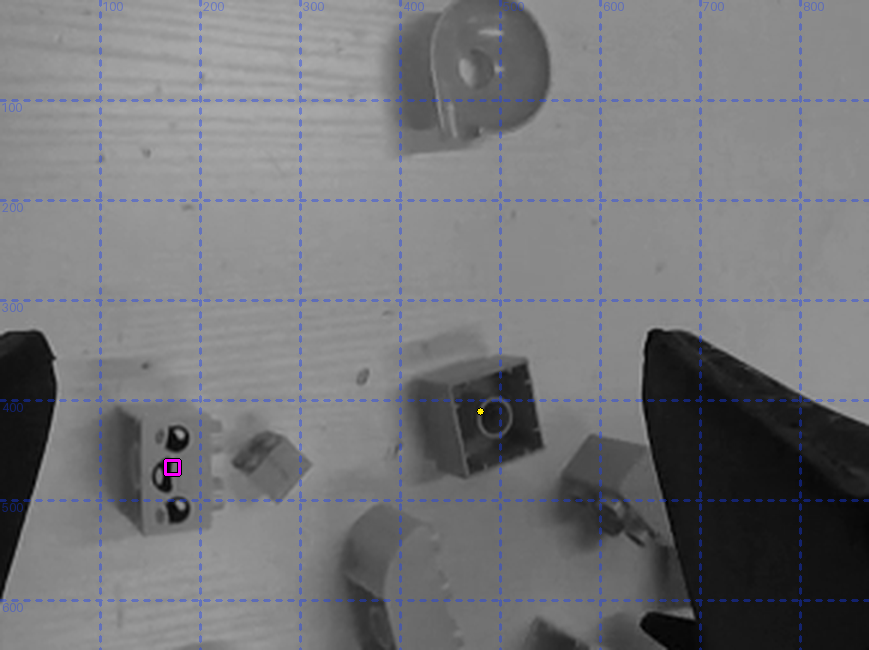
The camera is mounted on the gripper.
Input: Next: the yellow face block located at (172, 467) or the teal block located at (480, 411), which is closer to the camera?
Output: the yellow face block
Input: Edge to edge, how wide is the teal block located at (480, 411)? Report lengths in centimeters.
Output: 3.8 centimeters
